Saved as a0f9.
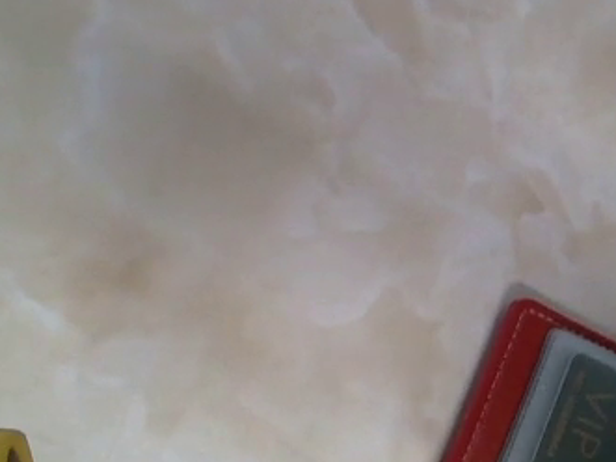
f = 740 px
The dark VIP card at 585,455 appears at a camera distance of 203 millimetres.
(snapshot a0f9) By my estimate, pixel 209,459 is 189 millimetres from the camera.
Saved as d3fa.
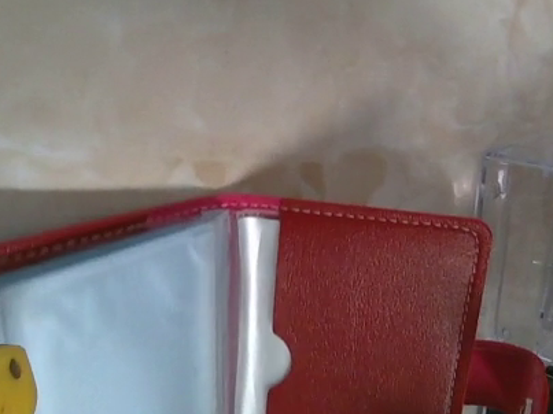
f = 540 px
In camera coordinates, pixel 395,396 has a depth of 156 millimetres.
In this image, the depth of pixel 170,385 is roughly 139 millimetres.
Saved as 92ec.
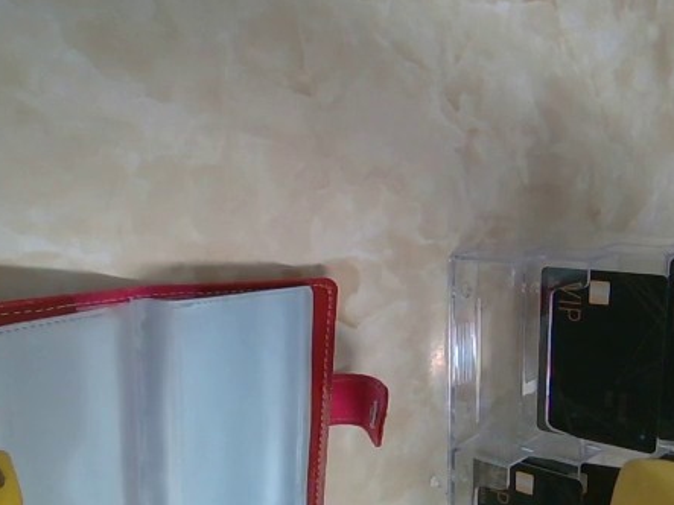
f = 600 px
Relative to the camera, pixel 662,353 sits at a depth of 272 millimetres.
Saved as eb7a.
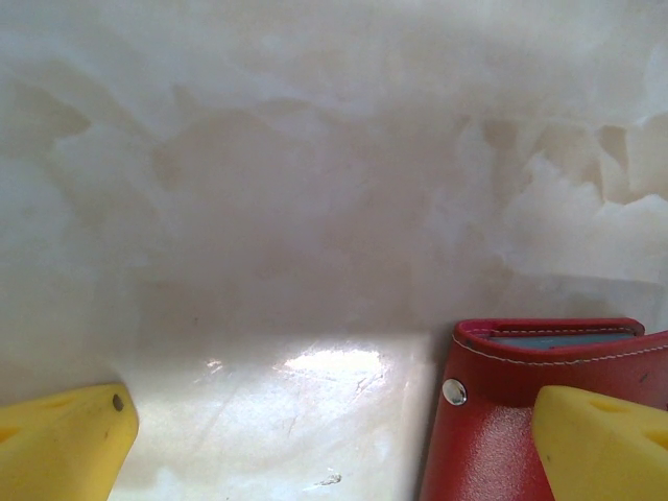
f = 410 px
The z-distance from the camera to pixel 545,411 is 89 millimetres.
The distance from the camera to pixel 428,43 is 90 millimetres.
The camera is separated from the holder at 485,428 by 103 millimetres.
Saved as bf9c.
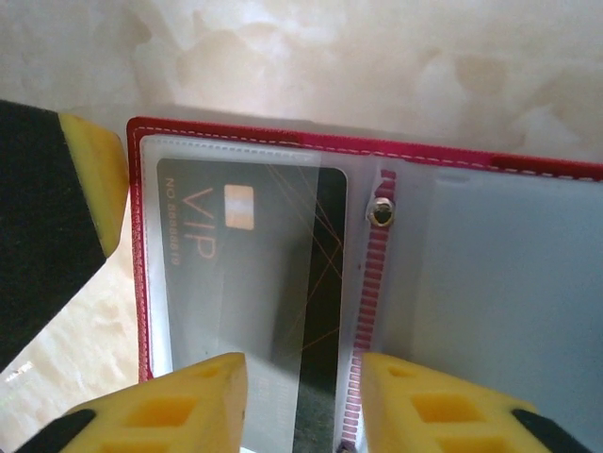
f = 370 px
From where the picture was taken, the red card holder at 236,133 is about 98 millimetres away.
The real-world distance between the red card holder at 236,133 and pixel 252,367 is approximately 67 millimetres.
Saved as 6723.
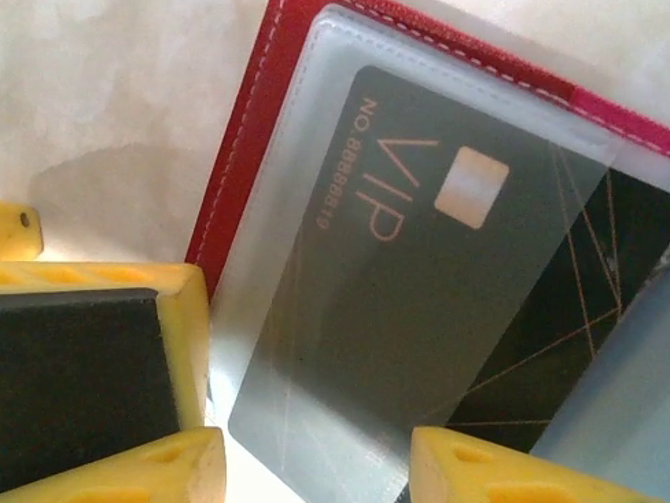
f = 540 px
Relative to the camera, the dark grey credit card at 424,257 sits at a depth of 95 millimetres.
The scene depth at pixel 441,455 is 79 millimetres.
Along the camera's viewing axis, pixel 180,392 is 90 millimetres out.
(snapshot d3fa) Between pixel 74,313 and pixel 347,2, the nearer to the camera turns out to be pixel 74,313.
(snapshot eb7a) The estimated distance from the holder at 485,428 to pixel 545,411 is 18 millimetres.
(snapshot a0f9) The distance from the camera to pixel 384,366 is 200 millimetres.
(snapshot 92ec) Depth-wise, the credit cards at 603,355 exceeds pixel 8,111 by 127 millimetres.
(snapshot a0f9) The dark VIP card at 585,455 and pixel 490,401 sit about 31 millimetres from each other.
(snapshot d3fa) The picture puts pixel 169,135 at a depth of 139 millimetres.
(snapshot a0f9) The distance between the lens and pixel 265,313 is 192 millimetres.
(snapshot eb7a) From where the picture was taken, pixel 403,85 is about 91 millimetres away.
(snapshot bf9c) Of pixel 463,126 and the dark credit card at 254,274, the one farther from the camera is the dark credit card at 254,274.
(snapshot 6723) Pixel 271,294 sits 113 millimetres from the camera.
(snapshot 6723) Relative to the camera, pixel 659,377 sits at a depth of 87 millimetres.
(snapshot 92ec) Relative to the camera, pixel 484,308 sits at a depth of 308 millimetres.
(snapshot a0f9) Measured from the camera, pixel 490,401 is 203 millimetres away.
